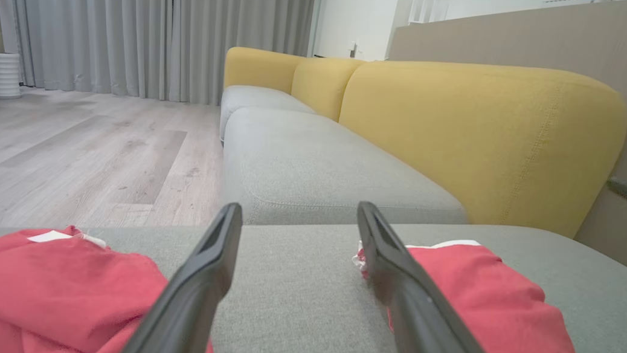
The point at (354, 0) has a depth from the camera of 229.1 centimeters.
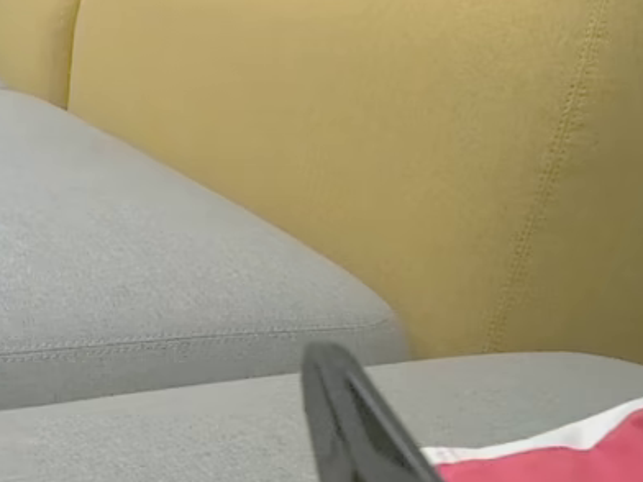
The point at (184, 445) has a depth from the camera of 36.8 centimeters.
